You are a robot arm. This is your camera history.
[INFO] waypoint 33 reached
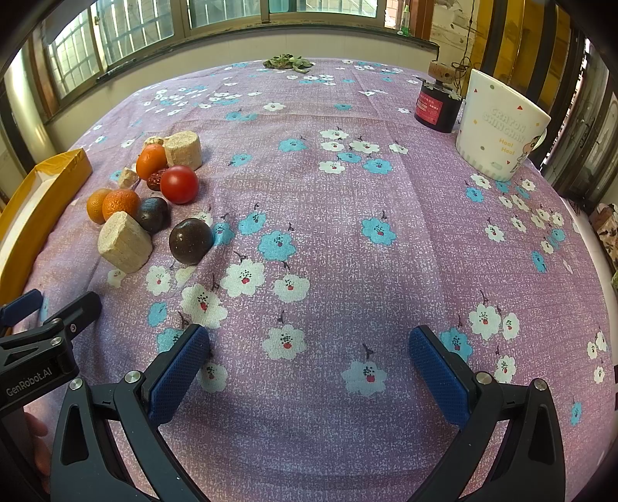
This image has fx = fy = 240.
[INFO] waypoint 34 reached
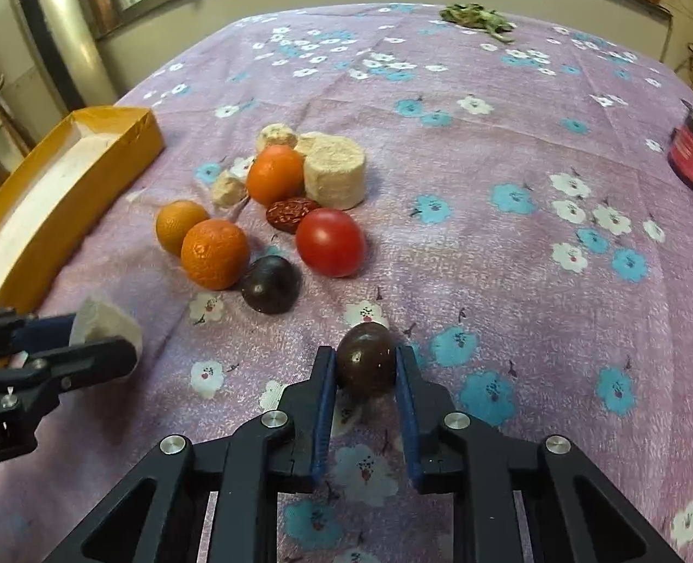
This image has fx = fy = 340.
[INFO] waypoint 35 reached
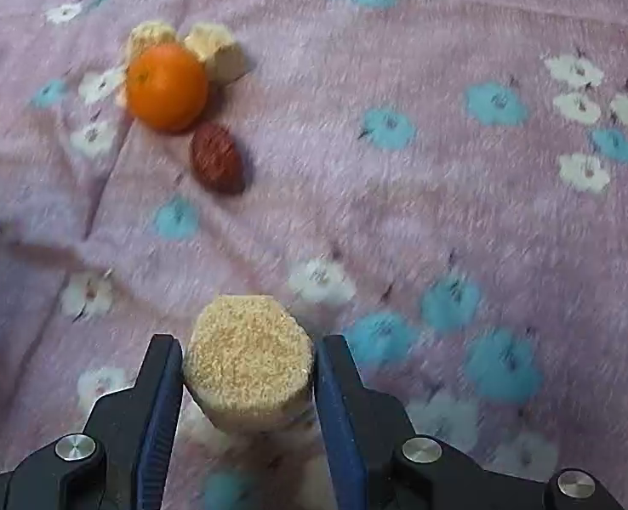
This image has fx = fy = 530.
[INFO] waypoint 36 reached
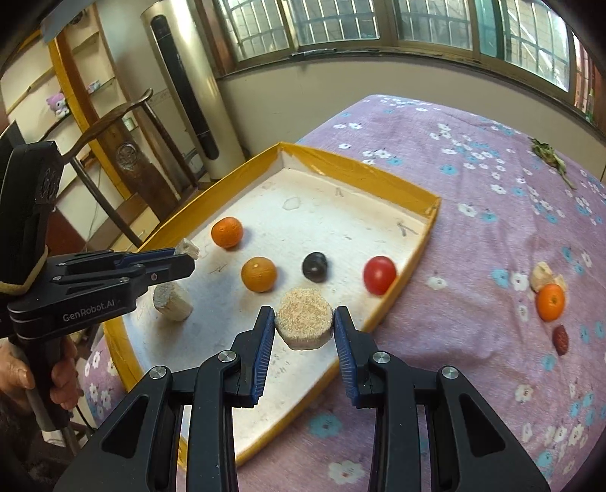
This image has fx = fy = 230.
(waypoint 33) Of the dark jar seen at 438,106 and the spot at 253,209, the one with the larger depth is the dark jar seen at 438,106.
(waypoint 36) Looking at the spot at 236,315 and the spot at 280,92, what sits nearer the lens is the spot at 236,315.
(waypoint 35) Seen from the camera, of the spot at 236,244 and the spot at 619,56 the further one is the spot at 619,56.
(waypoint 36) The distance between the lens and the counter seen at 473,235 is 0.203 m.
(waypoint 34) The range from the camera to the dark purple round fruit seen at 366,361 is 0.113 m.
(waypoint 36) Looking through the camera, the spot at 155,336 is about 0.197 m away.
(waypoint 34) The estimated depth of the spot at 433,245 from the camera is 0.158 m.
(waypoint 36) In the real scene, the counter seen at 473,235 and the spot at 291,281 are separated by 0.202 m, point to point.
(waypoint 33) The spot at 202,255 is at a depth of 0.130 m.
